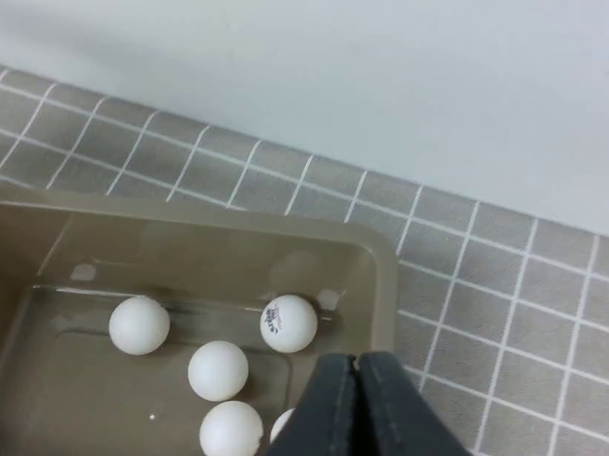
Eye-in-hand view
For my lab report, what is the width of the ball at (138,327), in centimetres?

Roughly 4.1 centimetres.

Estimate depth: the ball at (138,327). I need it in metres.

It's roughly 0.473 metres from the lens.

